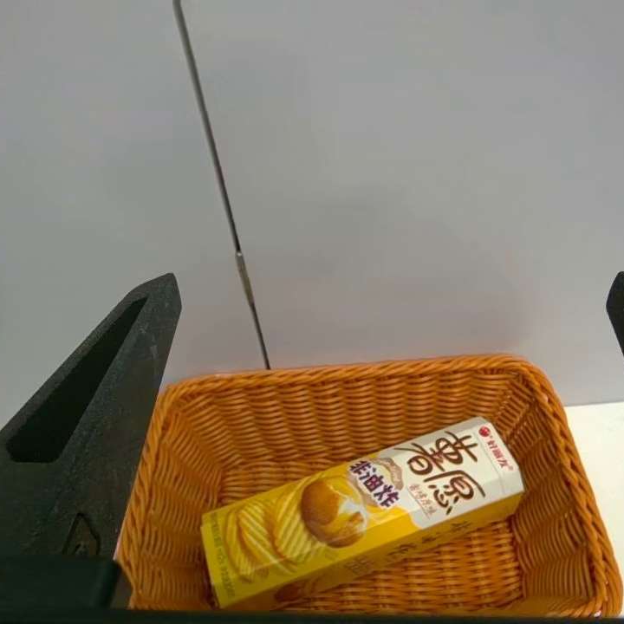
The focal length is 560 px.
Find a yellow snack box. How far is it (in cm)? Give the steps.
Position in the image: (375, 510)
Edges: (209, 571), (515, 461)
Size in the image = √((515 - 209)² + (571 - 461)²) = 325 px
Actual size ≈ 21.4 cm
Distance = focal length · actual size / size in the image = 560 · 21.4 / 325 = 36.9 cm
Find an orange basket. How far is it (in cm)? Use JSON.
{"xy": [252, 430], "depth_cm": 45.9}
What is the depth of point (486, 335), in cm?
43.0
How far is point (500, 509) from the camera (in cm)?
40.0
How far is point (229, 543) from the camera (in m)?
0.362
